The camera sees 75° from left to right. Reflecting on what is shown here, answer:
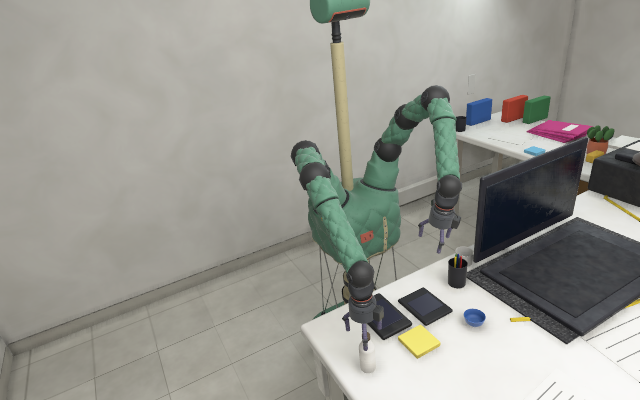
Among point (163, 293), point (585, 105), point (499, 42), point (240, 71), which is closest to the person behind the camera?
point (240, 71)

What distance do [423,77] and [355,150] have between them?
32.05 inches

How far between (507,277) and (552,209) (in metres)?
0.43

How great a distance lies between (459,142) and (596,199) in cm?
126.4

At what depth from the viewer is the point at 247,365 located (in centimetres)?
233.1

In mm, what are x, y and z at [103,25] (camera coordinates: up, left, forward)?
(918, 1139, 2196)

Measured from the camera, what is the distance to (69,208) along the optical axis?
2438mm

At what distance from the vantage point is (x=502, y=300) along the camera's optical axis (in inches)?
59.84

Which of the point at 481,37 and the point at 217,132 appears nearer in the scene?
the point at 217,132

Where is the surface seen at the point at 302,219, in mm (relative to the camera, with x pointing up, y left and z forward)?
(-153, 138, 3285)

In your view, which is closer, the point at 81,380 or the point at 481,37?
the point at 81,380

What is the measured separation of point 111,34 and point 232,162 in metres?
1.01

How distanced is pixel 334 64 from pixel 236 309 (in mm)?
1794

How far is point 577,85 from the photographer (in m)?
4.12

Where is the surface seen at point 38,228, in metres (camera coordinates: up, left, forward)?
(-0.164, 1.617, 2.397)

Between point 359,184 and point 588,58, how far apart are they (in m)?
3.42

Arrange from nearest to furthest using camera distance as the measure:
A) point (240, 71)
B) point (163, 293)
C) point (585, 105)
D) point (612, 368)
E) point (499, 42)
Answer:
point (612, 368) → point (240, 71) → point (163, 293) → point (499, 42) → point (585, 105)

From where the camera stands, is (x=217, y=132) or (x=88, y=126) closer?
(x=88, y=126)

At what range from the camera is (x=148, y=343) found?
2558mm

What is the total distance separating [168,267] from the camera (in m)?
2.88

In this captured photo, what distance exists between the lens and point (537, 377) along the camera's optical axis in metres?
1.24

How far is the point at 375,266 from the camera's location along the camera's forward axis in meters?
3.01

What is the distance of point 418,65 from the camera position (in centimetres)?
328.8
